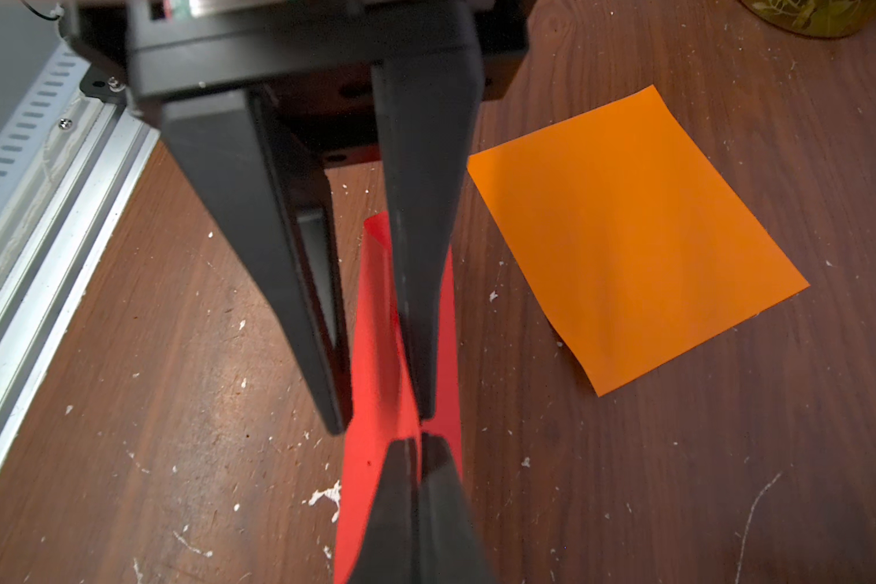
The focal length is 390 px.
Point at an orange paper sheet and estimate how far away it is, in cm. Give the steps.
Position in the image: (651, 262)
Opposite edges: (579, 115), (699, 343)
Apparent span = sqrt((699 - 579)^2 + (343 - 115)^2) = 258 px
True span: about 19.3 cm
Depth = focal length * true span / apparent span = 390 * 19.3 / 258 = 29.2 cm
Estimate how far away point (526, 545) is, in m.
0.223
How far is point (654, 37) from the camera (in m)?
0.394
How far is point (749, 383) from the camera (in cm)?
26.0
